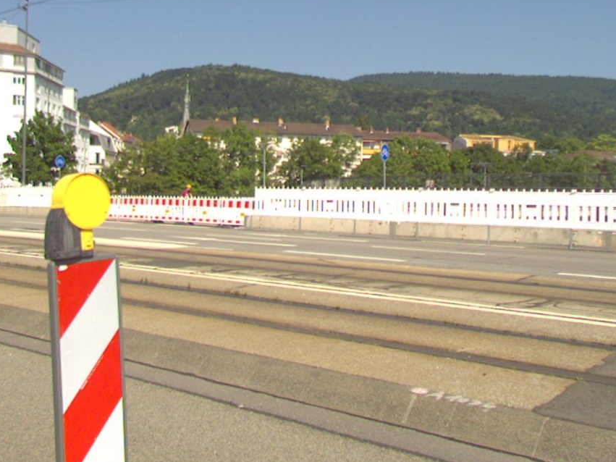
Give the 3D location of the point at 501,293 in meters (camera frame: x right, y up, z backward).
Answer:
(2.22, -0.69, -8.64)

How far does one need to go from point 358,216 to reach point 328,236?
1.20 meters

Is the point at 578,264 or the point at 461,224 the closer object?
the point at 578,264

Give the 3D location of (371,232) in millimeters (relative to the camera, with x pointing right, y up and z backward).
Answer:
(1914, -20, -22291)

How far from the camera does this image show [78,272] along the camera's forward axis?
1026 cm

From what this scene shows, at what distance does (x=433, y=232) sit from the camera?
2104 centimetres

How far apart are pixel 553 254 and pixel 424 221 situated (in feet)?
15.1

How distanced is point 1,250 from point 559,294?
10128 millimetres

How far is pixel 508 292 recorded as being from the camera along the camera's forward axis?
8832 millimetres

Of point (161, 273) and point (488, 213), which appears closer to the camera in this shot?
point (161, 273)

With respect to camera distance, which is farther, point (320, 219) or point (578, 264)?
point (320, 219)

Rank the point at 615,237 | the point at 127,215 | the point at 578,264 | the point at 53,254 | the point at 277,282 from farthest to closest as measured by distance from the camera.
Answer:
the point at 127,215, the point at 615,237, the point at 578,264, the point at 53,254, the point at 277,282

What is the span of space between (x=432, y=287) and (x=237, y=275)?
108 inches

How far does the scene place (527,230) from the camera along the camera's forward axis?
19.5 m

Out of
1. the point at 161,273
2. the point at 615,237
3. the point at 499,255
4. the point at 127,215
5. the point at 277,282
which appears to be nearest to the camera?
the point at 277,282

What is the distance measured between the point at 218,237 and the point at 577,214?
10.00 meters

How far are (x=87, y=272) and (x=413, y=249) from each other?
33.0 ft

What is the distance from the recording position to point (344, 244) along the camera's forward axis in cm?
2004

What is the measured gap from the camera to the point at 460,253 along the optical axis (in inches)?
664

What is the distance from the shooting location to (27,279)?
956 cm

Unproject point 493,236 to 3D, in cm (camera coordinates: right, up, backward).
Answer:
(497, -11, -2000)

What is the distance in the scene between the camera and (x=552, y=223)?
19203 millimetres

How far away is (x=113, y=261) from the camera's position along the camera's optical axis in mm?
11902
